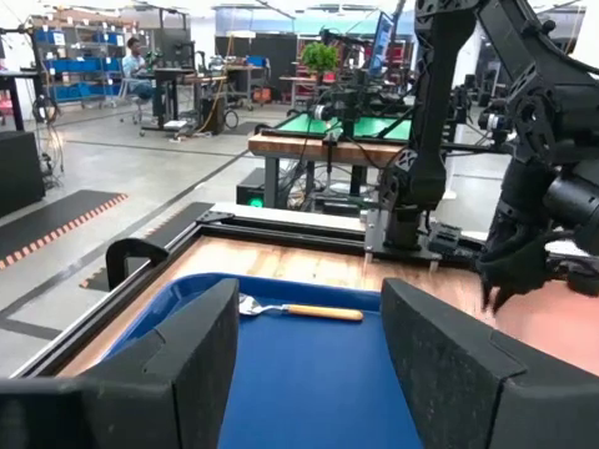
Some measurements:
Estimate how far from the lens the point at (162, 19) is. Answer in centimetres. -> 511.4 centimetres
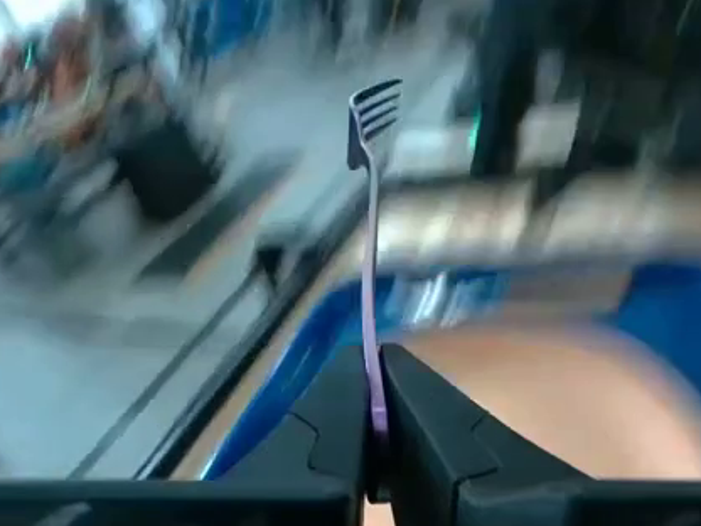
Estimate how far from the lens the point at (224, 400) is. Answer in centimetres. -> 48.3 centimetres
